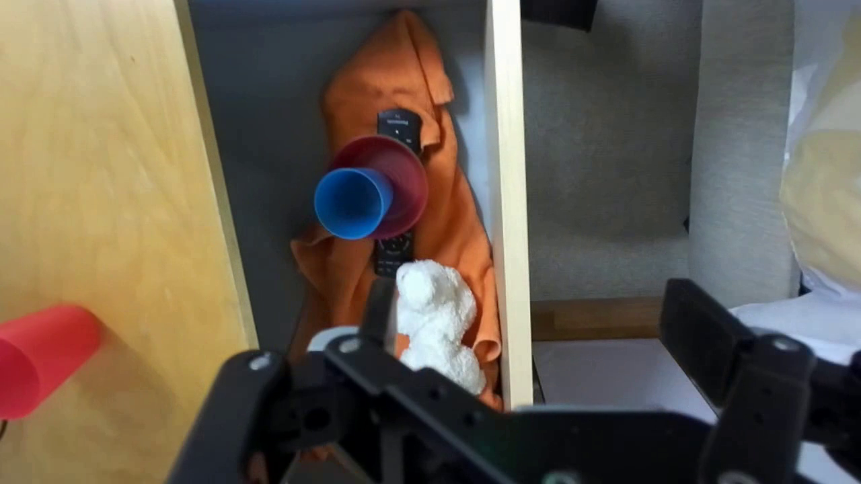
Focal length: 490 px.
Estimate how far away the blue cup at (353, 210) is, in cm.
54.5
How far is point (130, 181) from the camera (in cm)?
43.0
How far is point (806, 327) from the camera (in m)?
0.66
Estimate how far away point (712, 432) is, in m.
0.08
